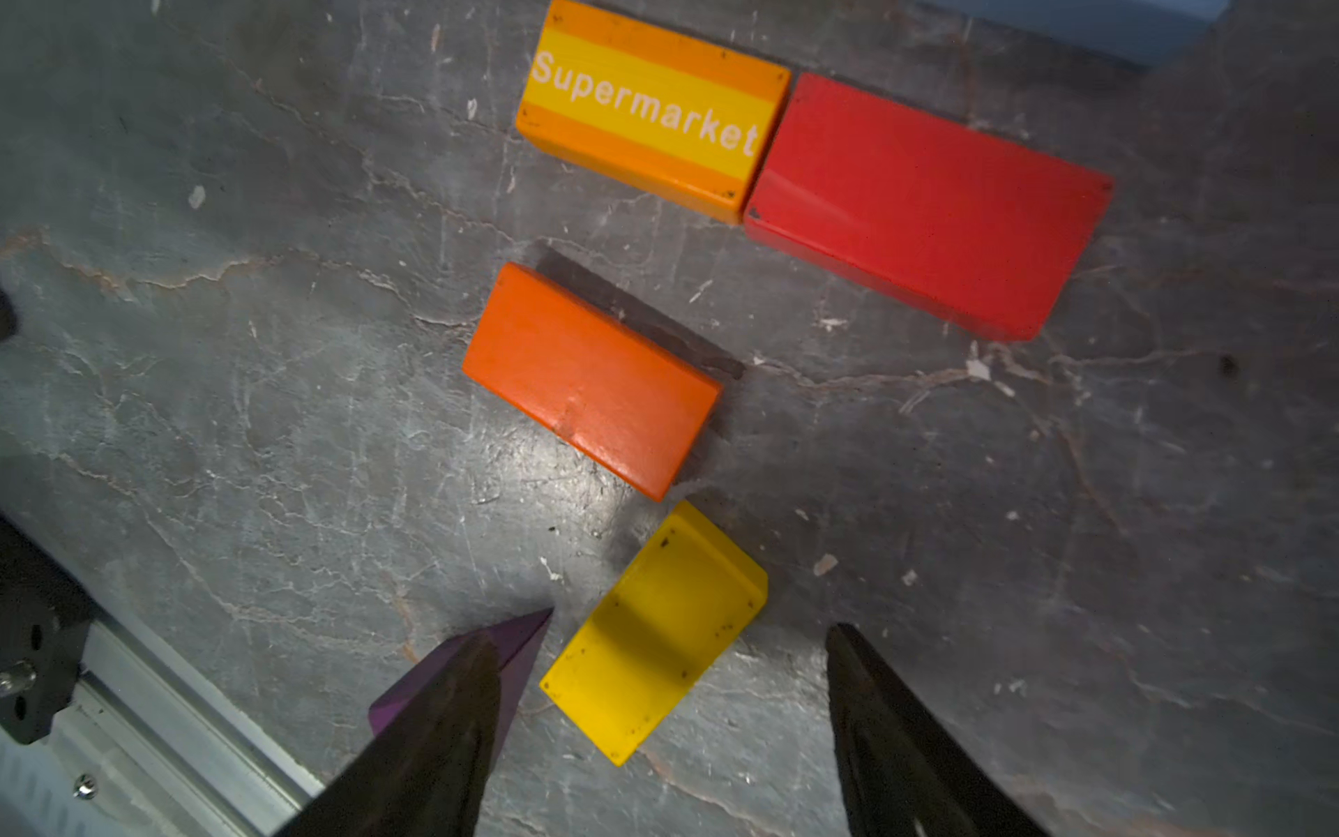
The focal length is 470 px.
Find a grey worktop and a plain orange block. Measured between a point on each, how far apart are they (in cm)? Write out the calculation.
Grey worktop: at (218, 327), depth ≈ 15.6 cm
Plain orange block: at (590, 379), depth ≈ 11.0 cm
Difference in the image plane ≈ 13.2 cm
Depth difference = 15.6 − 11.0 = 4.6 cm
Distance = √(difference in the image plane² + depth difference²) = √(13.2² + 4.6²) = 14.0 cm
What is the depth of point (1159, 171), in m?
0.093
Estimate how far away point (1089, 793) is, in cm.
10.5
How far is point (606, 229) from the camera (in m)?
0.121
